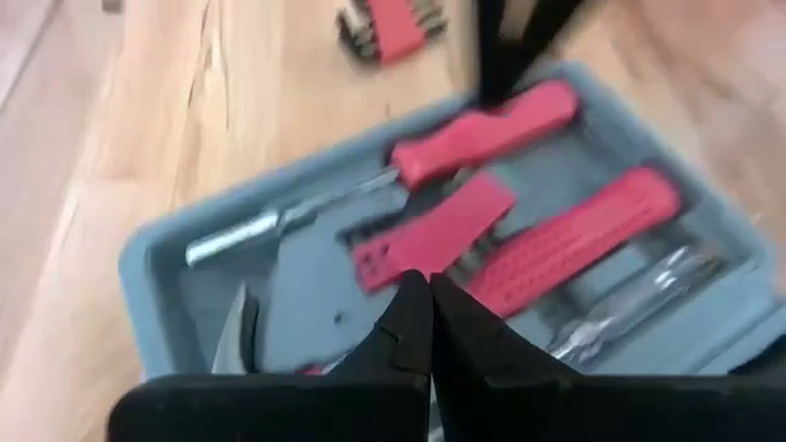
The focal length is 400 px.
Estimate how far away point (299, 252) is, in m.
0.143
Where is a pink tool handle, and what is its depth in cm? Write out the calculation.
Location: (482, 135)
Edge pixels: (477, 111), (495, 156)
Apparent span = √((495 - 477)² + (156 - 111)²) = 48 px
Physical span ≈ 2.1 cm
Distance from the camera = focal length · physical span / apparent span = 400 · 2.1 / 48 = 17.5 cm
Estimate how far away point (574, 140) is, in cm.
18.7
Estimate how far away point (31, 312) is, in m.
0.146
